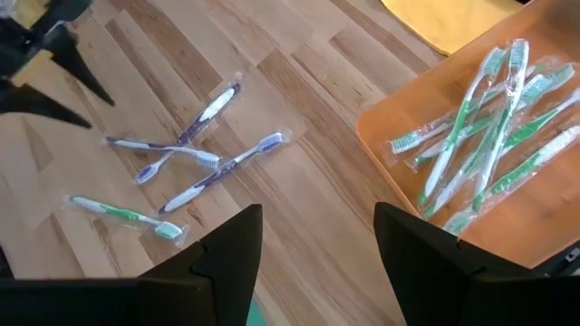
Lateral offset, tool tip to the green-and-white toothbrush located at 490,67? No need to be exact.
Right: 8 in.

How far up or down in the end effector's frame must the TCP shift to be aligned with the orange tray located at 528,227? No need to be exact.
Down: 4 in.

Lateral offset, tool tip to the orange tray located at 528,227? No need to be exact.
Right: 9 in.

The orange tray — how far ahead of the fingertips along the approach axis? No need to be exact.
~6 in.

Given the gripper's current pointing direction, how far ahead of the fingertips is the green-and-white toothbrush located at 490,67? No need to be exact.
~9 in.

